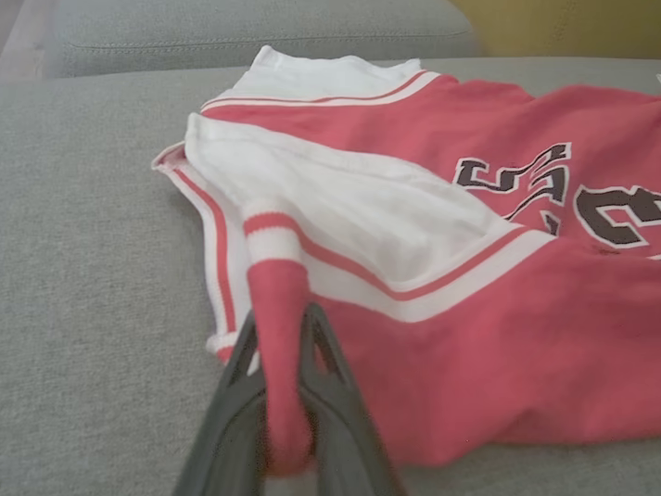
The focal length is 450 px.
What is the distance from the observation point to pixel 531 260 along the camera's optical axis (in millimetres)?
175

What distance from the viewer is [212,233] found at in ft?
0.588

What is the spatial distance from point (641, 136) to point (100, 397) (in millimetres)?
309

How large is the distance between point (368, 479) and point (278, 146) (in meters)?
0.177

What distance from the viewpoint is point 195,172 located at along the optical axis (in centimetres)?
20.5

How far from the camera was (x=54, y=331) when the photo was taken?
15.6cm

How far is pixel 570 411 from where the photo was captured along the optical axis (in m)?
0.152

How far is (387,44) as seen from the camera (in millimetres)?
571

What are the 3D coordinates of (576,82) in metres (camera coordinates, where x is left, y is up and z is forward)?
(-0.194, 0.132, 0.384)

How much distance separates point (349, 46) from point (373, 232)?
0.436m

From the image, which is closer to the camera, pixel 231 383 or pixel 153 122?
pixel 231 383

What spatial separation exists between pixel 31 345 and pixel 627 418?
0.209 metres

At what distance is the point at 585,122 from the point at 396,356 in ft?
0.680

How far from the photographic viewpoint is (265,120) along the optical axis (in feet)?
0.856

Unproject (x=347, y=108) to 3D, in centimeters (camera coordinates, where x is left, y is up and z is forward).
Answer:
(-0.9, 8.3, 27.9)

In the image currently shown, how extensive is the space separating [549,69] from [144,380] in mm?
411

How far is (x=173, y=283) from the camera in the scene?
0.179 metres

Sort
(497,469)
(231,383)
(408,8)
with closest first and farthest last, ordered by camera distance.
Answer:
(231,383)
(497,469)
(408,8)

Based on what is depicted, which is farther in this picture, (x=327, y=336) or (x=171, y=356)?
(x=171, y=356)

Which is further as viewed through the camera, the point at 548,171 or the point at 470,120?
the point at 470,120

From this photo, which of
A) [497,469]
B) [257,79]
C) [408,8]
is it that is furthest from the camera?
[408,8]

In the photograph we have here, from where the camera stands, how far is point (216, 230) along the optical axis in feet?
0.590

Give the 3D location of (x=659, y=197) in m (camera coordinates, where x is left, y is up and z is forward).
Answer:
(-0.170, 0.026, 0.250)
